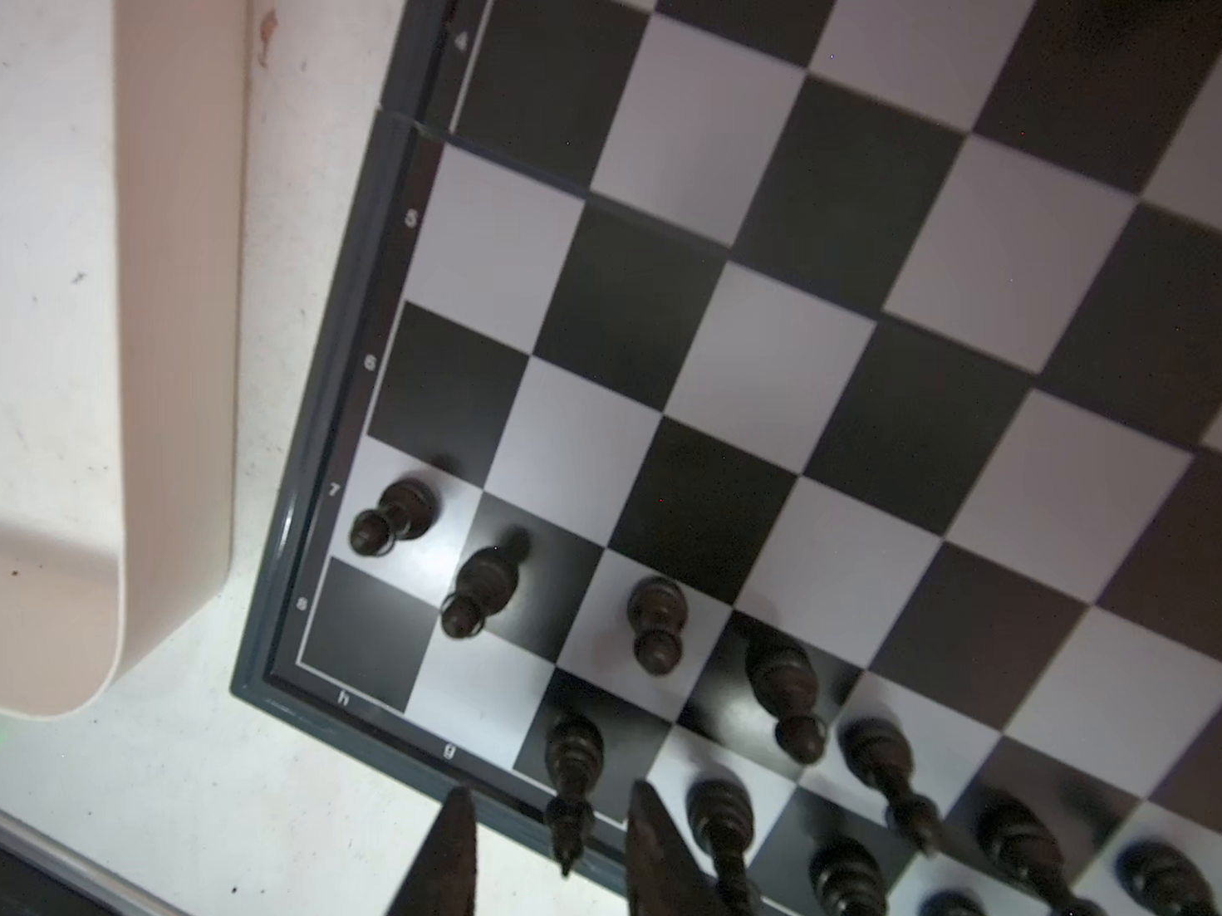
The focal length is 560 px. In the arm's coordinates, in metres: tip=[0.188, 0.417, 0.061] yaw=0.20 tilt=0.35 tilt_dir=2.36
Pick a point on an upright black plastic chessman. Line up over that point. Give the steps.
Upright black plastic chessman: pixel (574, 750)
Going straight down, the gripper lands at: (563, 726)
Gap right in the picture ≈ 0.002 m
Gap up in the picture ≈ -0.004 m
Picture right, in the arm's axes = (cos(yaw), sin(yaw)) = (cos(0.20), sin(0.20)) = (0.980, 0.199)
Picture up, in the arm's axes = (-sin(yaw), cos(yaw)) = (-0.199, 0.980)
Move = gap right × picture right + gap up × picture up = 0.002 × (0.980, 0.199) + (-0.004) × (-0.199, 0.980) = (0.003, -0.004) m
New position = tip + move = (0.188, 0.417) + (0.003, -0.004) = (0.191, 0.413) m
Distance to move = √(0.003² + (-0.004)²) = 0.005 m
Lined up before moving (within 0.02 m)? 0.005 < 0.02, so yes
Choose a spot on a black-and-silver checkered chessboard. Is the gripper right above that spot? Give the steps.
Black-and-silver checkered chessboard: pixel (811, 345)
Going straight down, the gripper lands at: (563, 726)
Gap right in the picture ≈ 0.044 m
Gap up in the picture ≈ 0.074 m
Picture right, in the arm's axes = (cos(yaw), sin(yaw)) = (cos(0.20), sin(0.20)) = (0.980, 0.199)
Picture up, in the arm's axes = (-sin(yaw), cos(yaw)) = (-0.199, 0.980)
Move = gap right × picture right + gap up × picture up = 0.044 × (0.980, 0.199) + 0.074 × (-0.199, 0.980) = (0.028, 0.081) m
New position = tip + move = (0.188, 0.417) + (0.028, 0.081) = (0.216, 0.498) m
Distance to move = √(0.028² + 0.081²) = 0.086 m
Lined up (within 0.02 m)? 0.086 ≥ 0.02, so no
